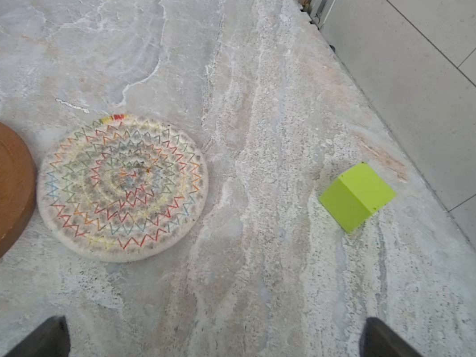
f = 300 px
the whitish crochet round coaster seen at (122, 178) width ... 10.7cm
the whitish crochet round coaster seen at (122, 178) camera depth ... 20.0cm
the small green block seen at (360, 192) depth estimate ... 19.6cm
